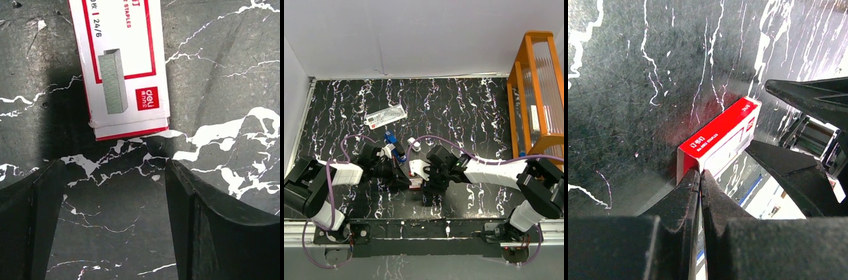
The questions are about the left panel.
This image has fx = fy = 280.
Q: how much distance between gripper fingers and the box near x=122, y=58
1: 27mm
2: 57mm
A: 2: 57mm
